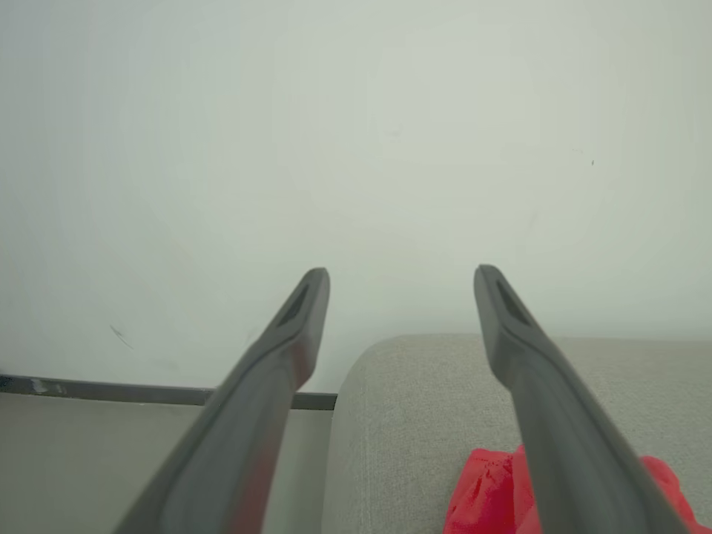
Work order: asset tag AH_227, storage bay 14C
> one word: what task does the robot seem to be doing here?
Grasping
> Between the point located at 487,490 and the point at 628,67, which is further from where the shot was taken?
Of the point at 628,67 and the point located at 487,490, the camera is farther from the point at 628,67.
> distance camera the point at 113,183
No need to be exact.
The point at 113,183 has a depth from the camera of 27 inches.
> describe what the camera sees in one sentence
Two grey gripper fingers point toward a grey upholstered piece of furniture with a bright red cloth-like item on it, against a plain pale wall.
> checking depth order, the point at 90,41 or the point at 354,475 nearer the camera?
In this photo, of the point at 90,41 and the point at 354,475, the one closer to the camera is the point at 354,475.
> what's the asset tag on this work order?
AH_227
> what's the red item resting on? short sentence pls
It is on the grey upholstered furniture.
